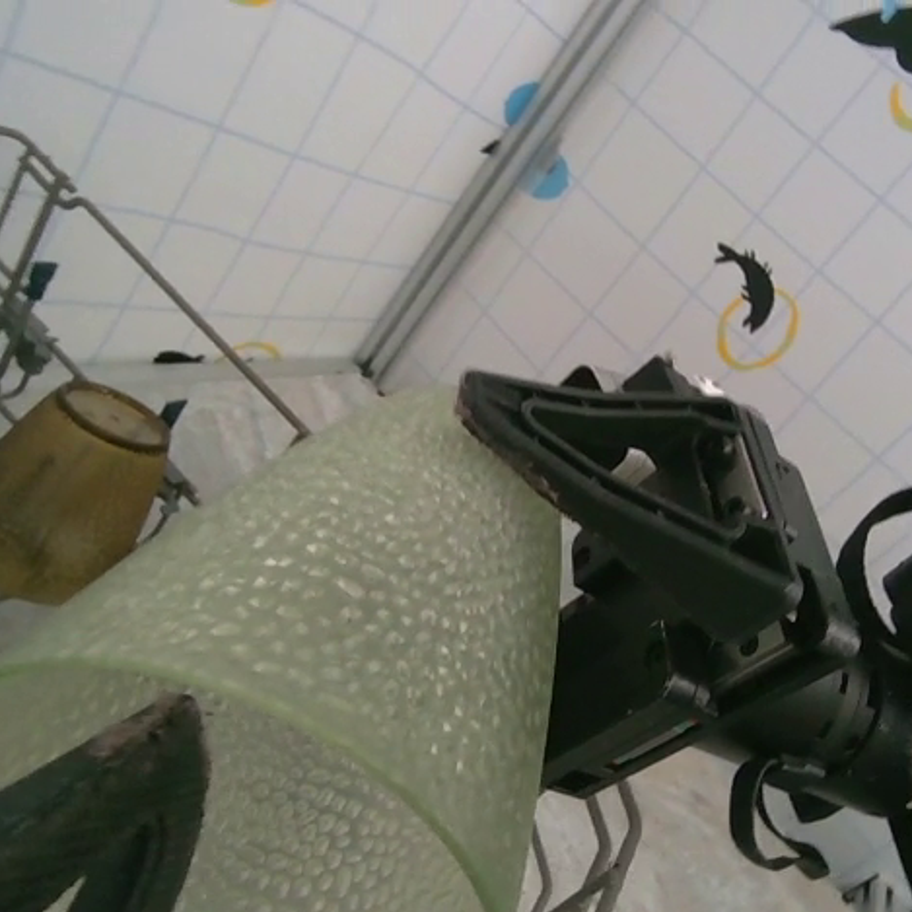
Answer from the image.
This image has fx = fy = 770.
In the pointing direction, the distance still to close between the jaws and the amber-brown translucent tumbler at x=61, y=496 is 200 millimeters.
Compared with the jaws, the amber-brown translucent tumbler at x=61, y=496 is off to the left.
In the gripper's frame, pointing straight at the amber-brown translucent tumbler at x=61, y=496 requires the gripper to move down.
